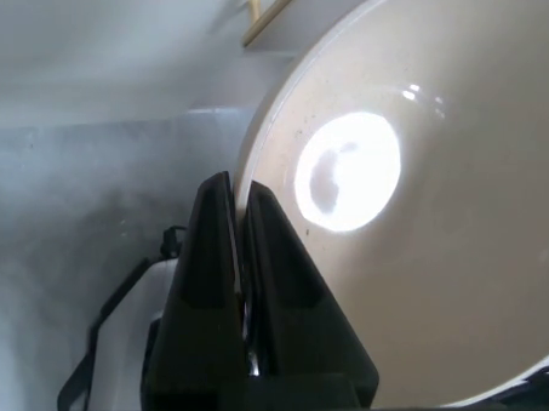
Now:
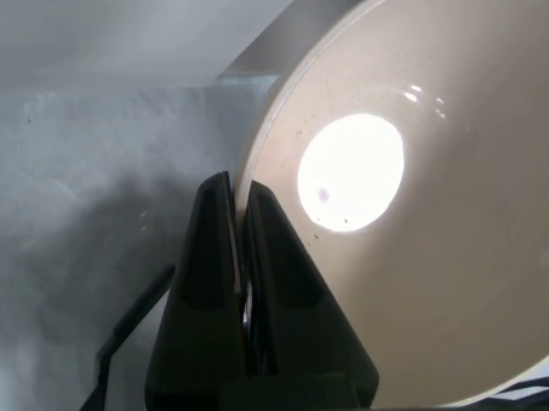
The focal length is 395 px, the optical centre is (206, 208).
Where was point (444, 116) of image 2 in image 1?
moved
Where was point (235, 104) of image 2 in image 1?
[201, 131]
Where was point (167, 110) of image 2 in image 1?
[145, 137]
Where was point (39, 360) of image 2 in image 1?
[38, 344]
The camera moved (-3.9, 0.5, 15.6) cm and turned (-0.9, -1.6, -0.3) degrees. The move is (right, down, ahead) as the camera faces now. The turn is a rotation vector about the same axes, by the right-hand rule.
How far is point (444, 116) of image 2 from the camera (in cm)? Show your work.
Same point in image 1: it moved, so can't triangulate
Depth ≈ 15.7 cm
